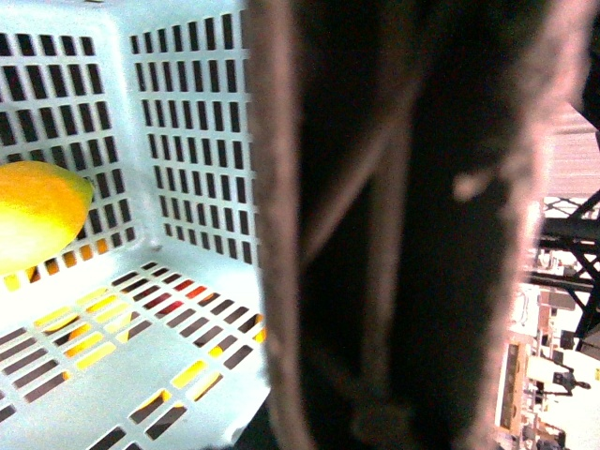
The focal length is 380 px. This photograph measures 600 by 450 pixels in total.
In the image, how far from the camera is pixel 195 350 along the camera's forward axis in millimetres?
255

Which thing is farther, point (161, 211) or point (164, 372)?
point (161, 211)

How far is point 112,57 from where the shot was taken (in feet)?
0.93

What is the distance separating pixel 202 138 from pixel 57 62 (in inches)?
4.31

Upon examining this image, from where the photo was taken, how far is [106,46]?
280mm

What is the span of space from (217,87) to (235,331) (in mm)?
173

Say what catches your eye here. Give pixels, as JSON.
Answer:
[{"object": "brown basket handle", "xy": [282, 235]}]

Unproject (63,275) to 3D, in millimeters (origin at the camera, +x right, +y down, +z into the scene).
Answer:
(-187, 36, 295)

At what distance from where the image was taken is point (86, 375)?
0.771ft

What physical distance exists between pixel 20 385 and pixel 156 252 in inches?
5.84

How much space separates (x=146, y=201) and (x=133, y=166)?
3.2 cm

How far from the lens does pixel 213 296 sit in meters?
0.31

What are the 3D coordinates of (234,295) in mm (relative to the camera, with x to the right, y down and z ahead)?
(-53, 53, 305)

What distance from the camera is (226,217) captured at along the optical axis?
0.30 meters

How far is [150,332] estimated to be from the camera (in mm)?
270

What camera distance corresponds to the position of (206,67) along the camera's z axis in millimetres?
258
